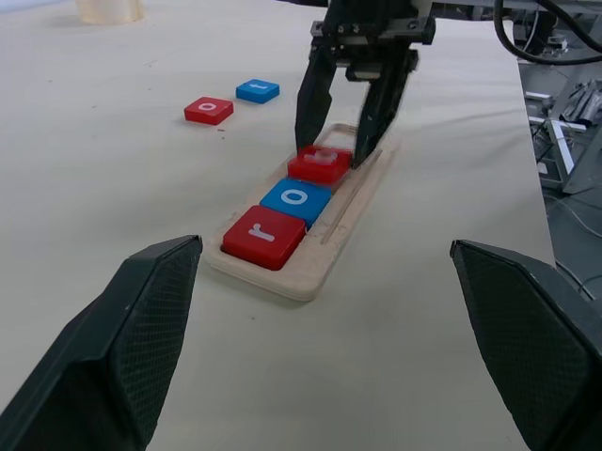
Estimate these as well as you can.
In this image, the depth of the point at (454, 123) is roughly 326 millimeters.
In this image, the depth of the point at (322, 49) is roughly 233 millimeters.
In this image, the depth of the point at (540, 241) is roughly 208 millimeters.
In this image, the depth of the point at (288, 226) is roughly 189 millimeters.
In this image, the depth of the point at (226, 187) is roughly 234 millimeters.
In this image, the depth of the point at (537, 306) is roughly 68 millimeters.
